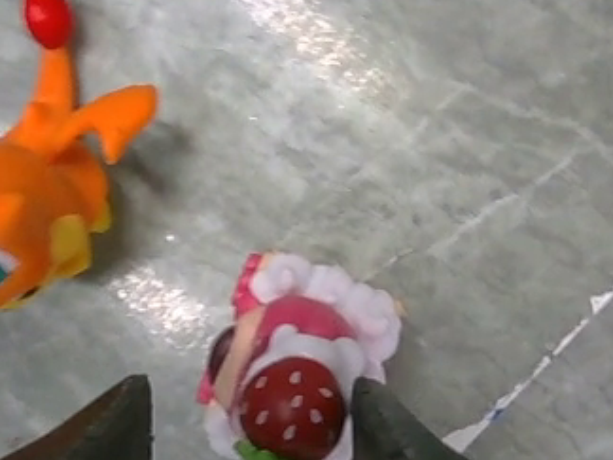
Input: How much distance lies between the pink strawberry toy at [290, 394] and the point at [110, 421], point to point?
Output: 1.5 in
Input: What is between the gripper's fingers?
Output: A pink and white toy with a strawberry
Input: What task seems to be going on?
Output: The gripper seems to be picking up or placing a small toy.
Input: dist the point at [379, 63] to the point at [612, 99]?
Output: 2.4 in
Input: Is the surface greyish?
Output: Yes, it is greyish.
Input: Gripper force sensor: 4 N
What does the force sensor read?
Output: The gripper force sensor reads 4 N.
